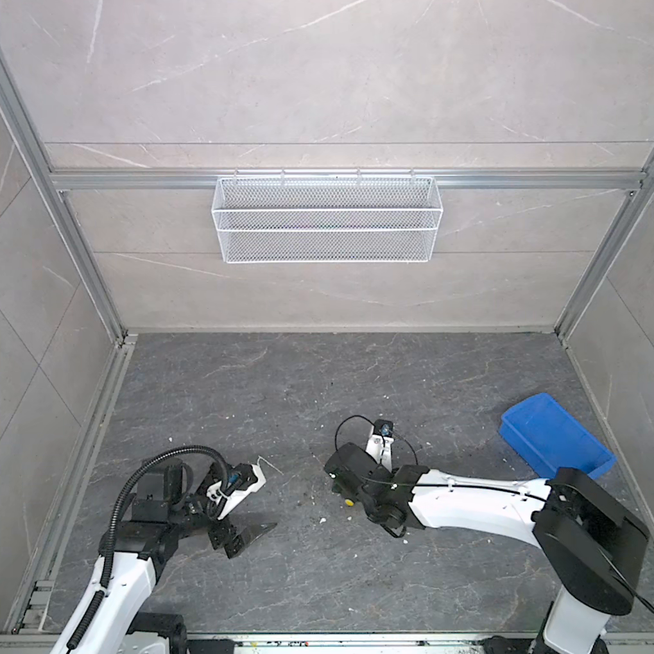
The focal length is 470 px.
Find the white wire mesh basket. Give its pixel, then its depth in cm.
(251, 227), 95.9 cm
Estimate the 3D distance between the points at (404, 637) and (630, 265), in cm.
90.1
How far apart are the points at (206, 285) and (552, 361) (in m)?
0.886
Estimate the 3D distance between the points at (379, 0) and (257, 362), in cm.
75.2
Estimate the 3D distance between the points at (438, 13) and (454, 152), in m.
0.238
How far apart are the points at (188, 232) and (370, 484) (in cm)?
69.7
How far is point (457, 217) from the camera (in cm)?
102.4
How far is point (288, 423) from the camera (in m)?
1.052
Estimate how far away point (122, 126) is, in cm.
87.4
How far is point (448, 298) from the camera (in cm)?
119.5
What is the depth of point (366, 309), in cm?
121.9
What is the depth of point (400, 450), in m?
1.010
